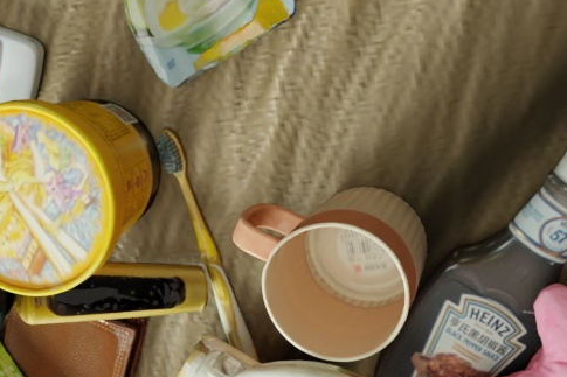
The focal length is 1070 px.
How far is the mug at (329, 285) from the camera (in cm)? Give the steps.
Opposite edges: (232, 240), (426, 240)
Physical size parallel to the image plane ≈ 11.7 cm
Size in the image = 426 - 232 = 194 px
Distance = focal length · physical size / size in the image = 1070 · 11.7 / 194 = 64.5 cm
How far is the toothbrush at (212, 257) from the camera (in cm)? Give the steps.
Opposite edges: (162, 131), (243, 352)
Physical size parallel to the image plane ≈ 15.9 cm
Size in the image = √((243 - 162)² + (352 - 131)²) = 235 px
Distance = focal length · physical size / size in the image = 1070 · 15.9 / 235 = 72.4 cm
